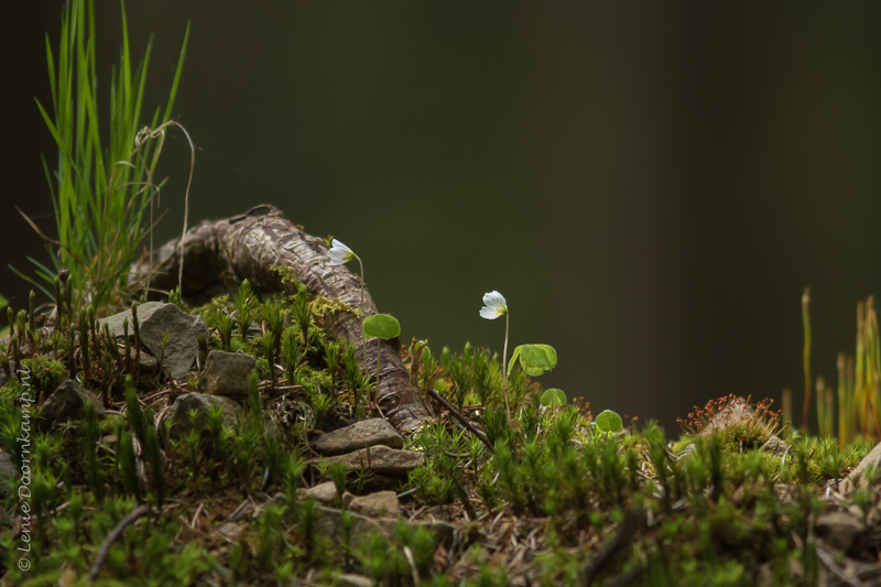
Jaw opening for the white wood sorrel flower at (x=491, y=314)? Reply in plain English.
0.7 in or so.

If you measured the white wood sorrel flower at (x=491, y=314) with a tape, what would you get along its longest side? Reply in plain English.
About 3.1 in.

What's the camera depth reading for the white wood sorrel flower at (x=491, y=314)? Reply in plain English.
The white wood sorrel flower at (x=491, y=314) sits about 17.4 in away.

